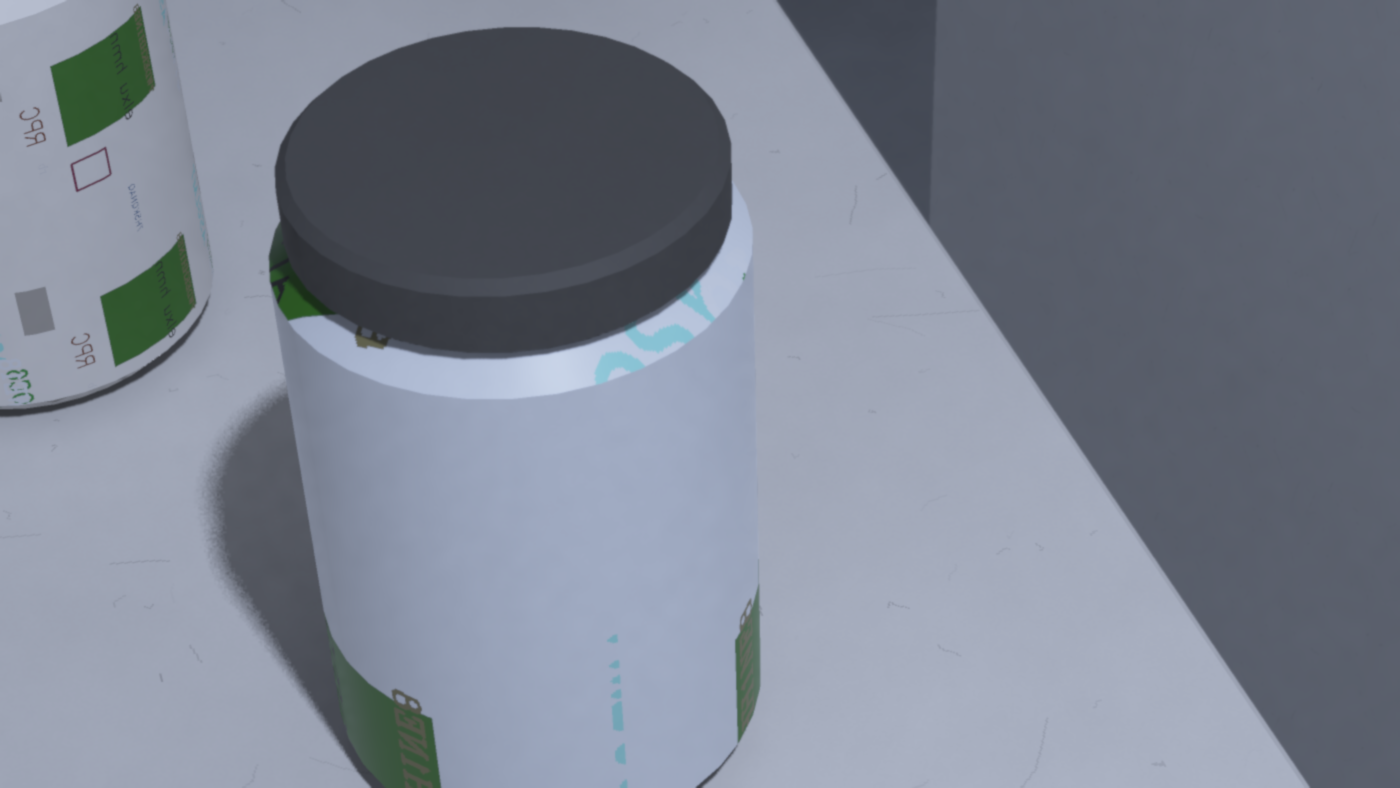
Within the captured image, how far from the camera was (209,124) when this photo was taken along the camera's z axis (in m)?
0.686

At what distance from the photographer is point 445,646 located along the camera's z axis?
0.470m

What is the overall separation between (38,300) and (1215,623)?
2.084 feet

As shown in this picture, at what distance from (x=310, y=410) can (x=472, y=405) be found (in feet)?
0.122

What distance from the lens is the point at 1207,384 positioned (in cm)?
105.2

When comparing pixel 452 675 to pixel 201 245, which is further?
pixel 201 245

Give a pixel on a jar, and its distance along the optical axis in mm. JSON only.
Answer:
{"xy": [525, 410], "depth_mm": 432}

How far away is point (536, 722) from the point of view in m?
0.479

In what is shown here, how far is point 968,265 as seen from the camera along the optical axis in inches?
50.55

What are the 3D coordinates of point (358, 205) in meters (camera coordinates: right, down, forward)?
(-0.055, -0.030, 0.437)

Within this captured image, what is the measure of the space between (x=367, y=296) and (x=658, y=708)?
0.335 feet

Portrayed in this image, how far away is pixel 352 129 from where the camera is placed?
0.453 meters

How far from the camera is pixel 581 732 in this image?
48.2 cm

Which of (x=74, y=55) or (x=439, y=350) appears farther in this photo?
(x=74, y=55)

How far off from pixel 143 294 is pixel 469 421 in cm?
18.5

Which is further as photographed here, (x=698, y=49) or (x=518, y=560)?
(x=698, y=49)

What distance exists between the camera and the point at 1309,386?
38.09 inches

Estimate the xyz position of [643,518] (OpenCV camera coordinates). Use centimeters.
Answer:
(-0.9, 2.1, 45.5)
